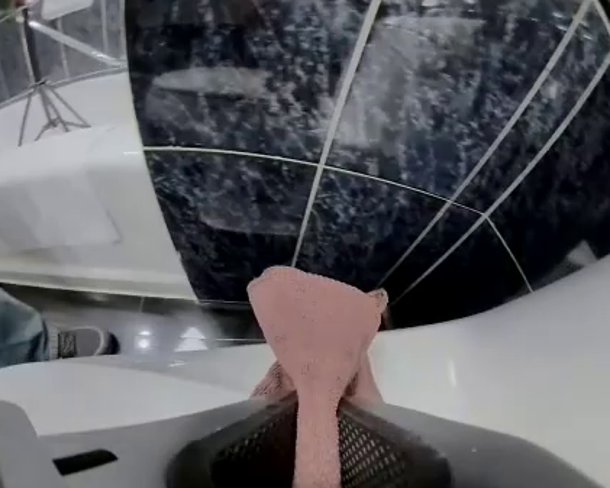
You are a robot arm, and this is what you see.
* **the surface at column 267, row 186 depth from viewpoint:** 307 mm
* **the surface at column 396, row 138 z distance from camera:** 258 mm
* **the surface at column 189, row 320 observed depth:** 518 mm
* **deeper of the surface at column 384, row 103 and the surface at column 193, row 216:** the surface at column 193, row 216
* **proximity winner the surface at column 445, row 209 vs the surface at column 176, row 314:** the surface at column 445, row 209
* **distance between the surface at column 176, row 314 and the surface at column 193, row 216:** 336 mm
